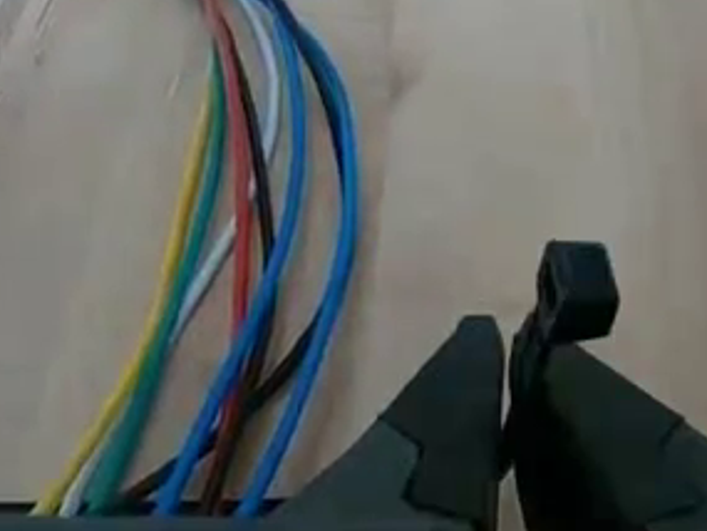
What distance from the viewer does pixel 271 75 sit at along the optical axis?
17.5 cm

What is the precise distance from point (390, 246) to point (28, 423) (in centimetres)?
6.6

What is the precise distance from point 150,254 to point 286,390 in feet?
0.13

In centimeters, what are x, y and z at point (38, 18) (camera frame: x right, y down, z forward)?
(-7.5, -5.9, 19.4)

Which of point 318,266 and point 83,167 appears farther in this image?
point 83,167

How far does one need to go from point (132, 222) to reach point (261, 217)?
25mm

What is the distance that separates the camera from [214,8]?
0.618 feet

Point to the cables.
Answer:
[254,137]

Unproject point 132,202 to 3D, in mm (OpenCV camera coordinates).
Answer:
(-42, -12, 158)

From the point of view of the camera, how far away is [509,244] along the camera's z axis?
14.3 cm

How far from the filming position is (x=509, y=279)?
0.457 feet

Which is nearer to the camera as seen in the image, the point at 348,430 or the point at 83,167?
the point at 348,430

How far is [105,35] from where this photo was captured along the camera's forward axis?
0.19m

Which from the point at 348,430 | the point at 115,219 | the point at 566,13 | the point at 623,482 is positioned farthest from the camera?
the point at 566,13

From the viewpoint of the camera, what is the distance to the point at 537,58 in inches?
6.69

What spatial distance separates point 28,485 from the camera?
12.8cm

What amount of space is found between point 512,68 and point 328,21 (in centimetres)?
4.5

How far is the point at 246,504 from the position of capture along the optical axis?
120 mm
